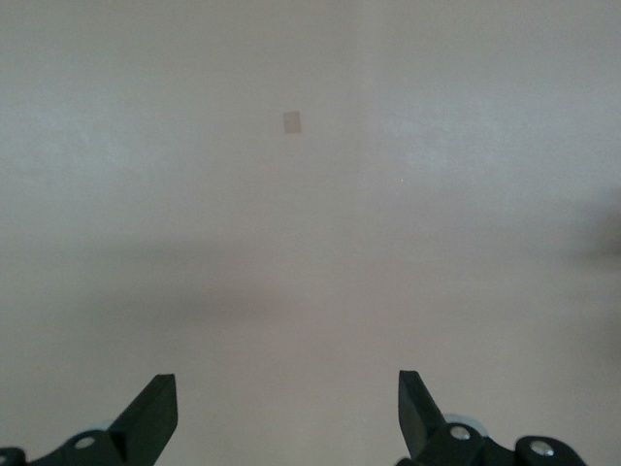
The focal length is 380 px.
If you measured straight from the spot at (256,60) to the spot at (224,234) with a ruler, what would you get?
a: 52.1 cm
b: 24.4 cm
b
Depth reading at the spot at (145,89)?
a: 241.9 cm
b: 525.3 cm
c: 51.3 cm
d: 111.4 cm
c
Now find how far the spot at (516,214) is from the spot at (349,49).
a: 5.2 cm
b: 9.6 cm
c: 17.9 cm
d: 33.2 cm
d
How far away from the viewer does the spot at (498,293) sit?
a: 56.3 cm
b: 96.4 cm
a
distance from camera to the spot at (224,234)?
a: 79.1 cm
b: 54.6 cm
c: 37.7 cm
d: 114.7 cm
b
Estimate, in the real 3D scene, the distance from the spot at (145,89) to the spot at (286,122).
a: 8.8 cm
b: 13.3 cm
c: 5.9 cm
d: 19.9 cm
d
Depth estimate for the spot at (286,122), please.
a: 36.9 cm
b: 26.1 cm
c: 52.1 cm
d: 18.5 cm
c
